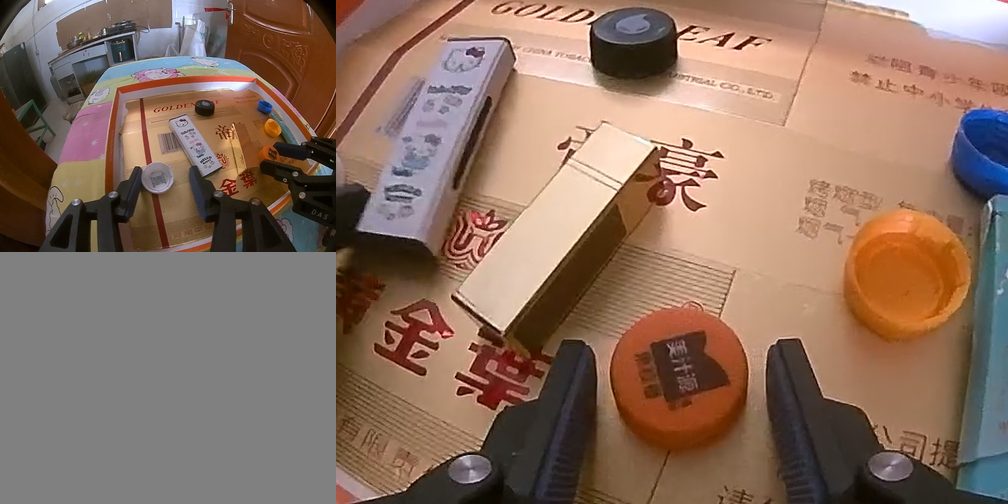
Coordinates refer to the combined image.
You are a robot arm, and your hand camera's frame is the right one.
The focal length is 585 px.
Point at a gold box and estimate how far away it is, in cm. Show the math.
Pixel: (562, 251)
Edges: (529, 203), (604, 264)
Apparent size = √((604 - 529)² + (264 - 203)²) = 97 px
Physical size ≈ 2.3 cm
Distance from the camera = focal length · physical size / apparent size = 585 · 2.3 / 97 = 13.9 cm
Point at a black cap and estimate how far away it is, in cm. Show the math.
Pixel: (634, 42)
Edges: (589, 43), (677, 43)
Apparent size = 677 - 589 = 88 px
Physical size ≈ 2.9 cm
Distance from the camera = focal length · physical size / apparent size = 585 · 2.9 / 88 = 19.3 cm
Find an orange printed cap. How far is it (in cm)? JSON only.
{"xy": [677, 389], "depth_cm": 11.5}
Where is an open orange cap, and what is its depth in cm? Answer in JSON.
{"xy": [905, 275], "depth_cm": 13.2}
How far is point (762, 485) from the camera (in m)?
0.113
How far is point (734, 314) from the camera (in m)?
0.136
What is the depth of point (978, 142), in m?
0.158
